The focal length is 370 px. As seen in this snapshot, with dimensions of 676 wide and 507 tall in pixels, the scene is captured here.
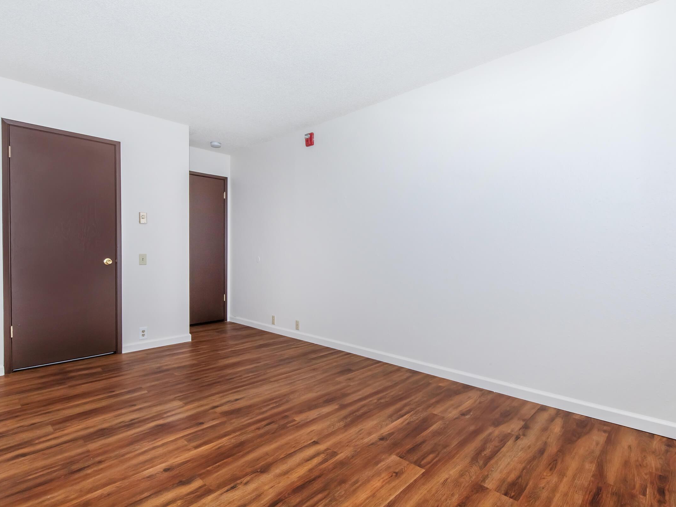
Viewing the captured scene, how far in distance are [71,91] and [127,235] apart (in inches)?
61.3

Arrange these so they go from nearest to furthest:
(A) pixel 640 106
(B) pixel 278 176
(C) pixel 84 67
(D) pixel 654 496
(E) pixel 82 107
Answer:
(D) pixel 654 496
(A) pixel 640 106
(C) pixel 84 67
(E) pixel 82 107
(B) pixel 278 176

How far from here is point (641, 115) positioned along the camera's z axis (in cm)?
256

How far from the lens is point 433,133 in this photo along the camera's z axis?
358 cm

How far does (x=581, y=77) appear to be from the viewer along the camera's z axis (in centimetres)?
278

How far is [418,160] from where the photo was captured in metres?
3.70

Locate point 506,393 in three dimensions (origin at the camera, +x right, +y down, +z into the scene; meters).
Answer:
(1.39, 1.16, 3.12)

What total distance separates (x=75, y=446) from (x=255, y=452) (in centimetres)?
110

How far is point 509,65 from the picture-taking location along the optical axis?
3112 mm

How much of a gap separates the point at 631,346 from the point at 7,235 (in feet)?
17.1

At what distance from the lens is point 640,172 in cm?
257

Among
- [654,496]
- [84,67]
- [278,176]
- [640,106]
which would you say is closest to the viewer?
[654,496]

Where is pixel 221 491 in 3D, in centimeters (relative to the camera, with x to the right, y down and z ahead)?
(-58, 117, 178)

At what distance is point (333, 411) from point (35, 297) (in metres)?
3.14

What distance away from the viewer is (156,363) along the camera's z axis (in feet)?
12.3

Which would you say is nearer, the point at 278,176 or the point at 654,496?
the point at 654,496

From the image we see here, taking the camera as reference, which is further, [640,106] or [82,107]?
[82,107]

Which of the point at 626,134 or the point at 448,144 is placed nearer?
the point at 626,134

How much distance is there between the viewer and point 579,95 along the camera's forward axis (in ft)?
9.15

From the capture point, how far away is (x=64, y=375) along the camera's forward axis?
3.34 meters

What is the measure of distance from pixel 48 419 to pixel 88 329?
5.08ft

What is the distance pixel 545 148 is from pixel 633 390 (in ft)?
5.99

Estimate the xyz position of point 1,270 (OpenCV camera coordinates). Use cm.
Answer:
(-315, 16, 330)
